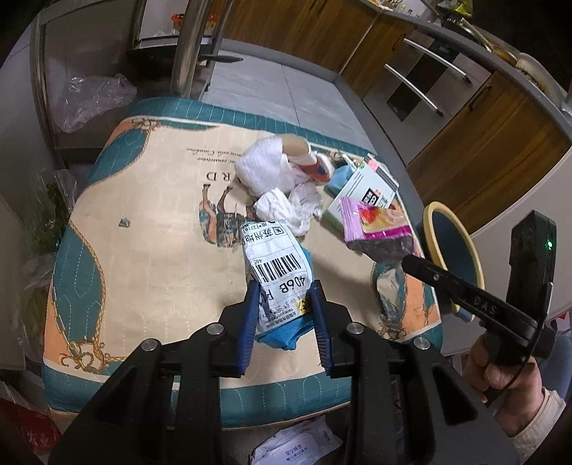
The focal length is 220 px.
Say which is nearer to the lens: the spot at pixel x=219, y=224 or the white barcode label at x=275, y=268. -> Weighing the spot at pixel x=219, y=224 against the white barcode label at x=275, y=268 for camera distance, the nearer is the white barcode label at x=275, y=268.
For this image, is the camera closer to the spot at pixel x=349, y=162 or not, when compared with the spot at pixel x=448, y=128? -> yes
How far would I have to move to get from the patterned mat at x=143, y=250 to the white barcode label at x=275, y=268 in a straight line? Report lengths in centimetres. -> The segment joining the patterned mat at x=143, y=250 and the white barcode label at x=275, y=268 has a length of 13.2 cm.
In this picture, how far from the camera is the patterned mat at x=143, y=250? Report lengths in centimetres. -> Seen from the camera, the patterned mat at x=143, y=250 lies at a depth of 17.1 cm.
